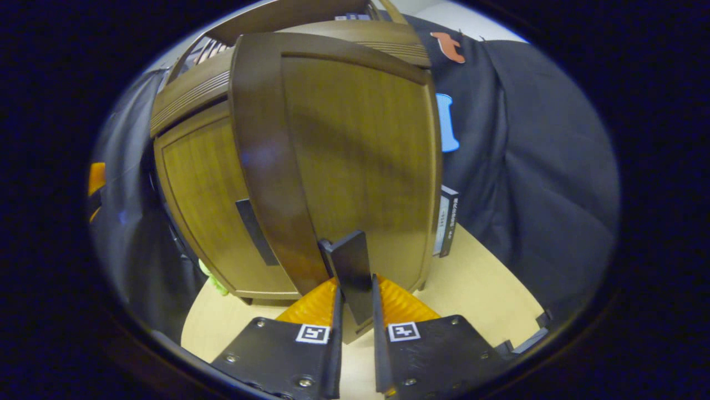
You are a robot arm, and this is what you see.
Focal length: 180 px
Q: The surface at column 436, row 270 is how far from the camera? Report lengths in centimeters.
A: The surface at column 436, row 270 sits about 33.8 centimeters away.
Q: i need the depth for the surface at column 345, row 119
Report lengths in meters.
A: The surface at column 345, row 119 sits about 0.108 meters away.
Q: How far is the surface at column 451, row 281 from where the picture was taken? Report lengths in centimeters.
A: Around 30.0 centimeters.
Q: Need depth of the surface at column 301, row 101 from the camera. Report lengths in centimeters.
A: I'd estimate 8.6 centimeters.
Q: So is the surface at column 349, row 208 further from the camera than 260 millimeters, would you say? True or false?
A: False
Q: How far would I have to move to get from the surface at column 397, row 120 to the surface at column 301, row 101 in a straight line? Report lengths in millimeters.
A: Just about 85 millimeters.
